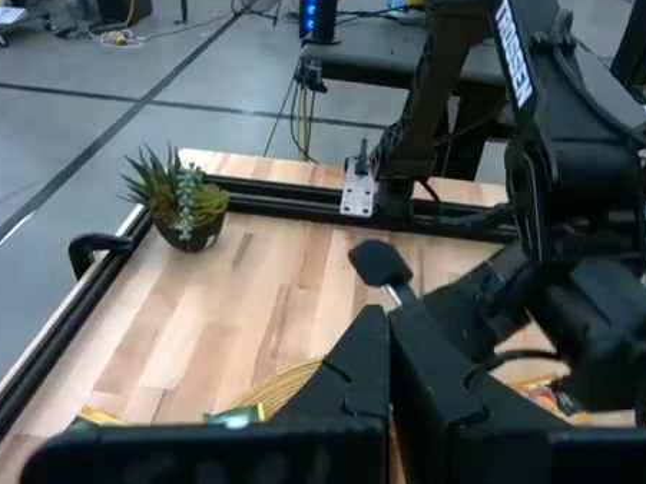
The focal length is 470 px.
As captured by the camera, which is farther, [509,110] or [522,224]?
[509,110]

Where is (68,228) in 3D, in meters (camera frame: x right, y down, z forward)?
(-1.103, -0.059, 2.070)

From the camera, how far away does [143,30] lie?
416.2 centimetres

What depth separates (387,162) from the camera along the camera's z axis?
0.651 m

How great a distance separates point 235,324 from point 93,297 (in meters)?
0.180

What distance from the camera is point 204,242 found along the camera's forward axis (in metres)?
0.666

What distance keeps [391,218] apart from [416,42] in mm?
518

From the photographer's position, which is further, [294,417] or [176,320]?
[176,320]

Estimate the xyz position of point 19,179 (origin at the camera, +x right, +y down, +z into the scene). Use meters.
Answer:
(-1.484, -0.305, 2.348)

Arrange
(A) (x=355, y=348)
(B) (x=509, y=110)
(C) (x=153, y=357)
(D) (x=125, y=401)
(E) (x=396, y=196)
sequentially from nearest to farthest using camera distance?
(A) (x=355, y=348) < (D) (x=125, y=401) < (C) (x=153, y=357) < (E) (x=396, y=196) < (B) (x=509, y=110)

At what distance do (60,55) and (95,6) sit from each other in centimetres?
71.0

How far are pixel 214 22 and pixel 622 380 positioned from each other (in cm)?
494.3

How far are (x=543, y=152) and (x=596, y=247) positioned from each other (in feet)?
0.217

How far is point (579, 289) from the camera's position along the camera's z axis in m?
0.272

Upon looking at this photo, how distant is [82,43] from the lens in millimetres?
3825

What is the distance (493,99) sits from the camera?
931 millimetres

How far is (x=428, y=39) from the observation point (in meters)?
0.480

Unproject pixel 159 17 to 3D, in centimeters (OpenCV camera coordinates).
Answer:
(-152.6, -210.7, 445.0)

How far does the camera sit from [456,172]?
105.1 cm

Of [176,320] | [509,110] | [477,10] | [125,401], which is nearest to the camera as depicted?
[477,10]

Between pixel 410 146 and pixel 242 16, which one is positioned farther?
pixel 242 16

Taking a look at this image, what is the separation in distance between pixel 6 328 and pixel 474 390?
1947mm

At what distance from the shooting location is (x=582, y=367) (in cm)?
25.1
